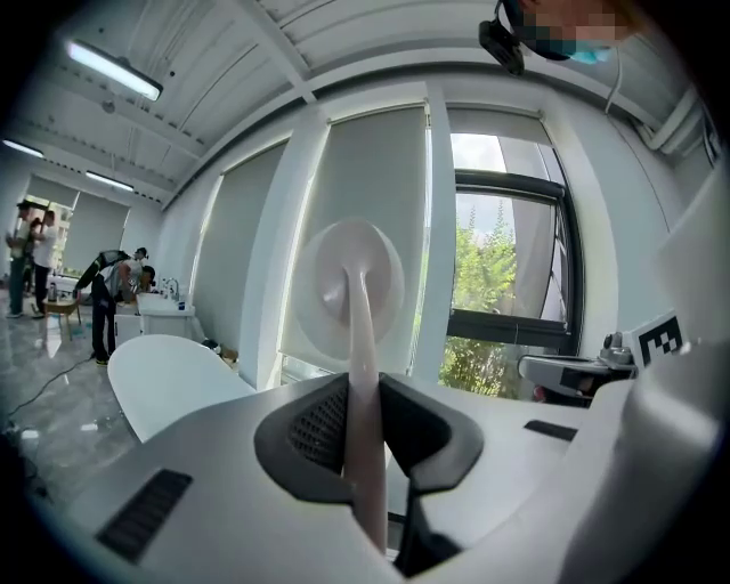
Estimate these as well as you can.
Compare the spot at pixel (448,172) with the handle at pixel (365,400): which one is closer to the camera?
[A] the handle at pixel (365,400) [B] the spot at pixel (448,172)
A
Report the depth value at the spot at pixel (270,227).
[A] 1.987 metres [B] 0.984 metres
B
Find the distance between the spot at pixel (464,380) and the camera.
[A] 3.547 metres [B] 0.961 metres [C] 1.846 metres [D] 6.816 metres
B
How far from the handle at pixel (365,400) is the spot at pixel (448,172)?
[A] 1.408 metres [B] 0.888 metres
B
